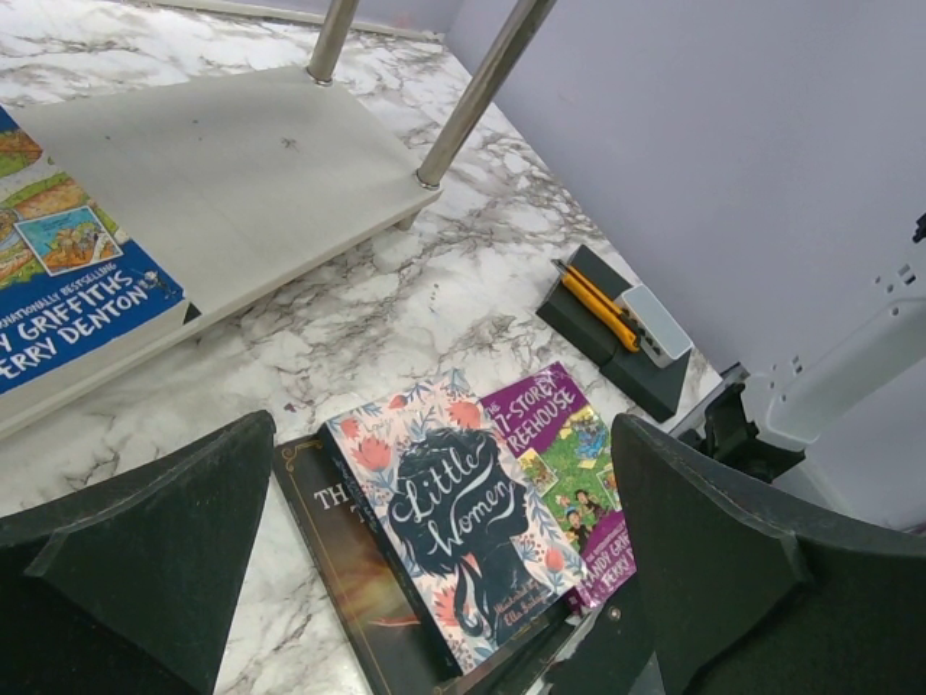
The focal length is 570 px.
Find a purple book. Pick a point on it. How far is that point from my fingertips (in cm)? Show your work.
Where the fingertips would meet: pixel (442, 426), depth ≈ 14.9 cm
Purple book: pixel (557, 437), depth ≈ 53.2 cm
Ahead = object depth − fingertip depth = 53.2 − 14.9 = 38.3 cm
Right of the fingertips ≈ 9.1 cm
Down from the fingertips ≈ 5.9 cm
Straight-line distance = √(ahead² + right² + down²) = √(38.3² + 9.1² + 5.9²) = 39.8 cm
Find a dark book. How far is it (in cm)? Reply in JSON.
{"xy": [397, 655], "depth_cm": 37.3}
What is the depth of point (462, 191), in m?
0.734
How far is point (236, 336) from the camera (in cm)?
45.2
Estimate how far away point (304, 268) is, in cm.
45.2
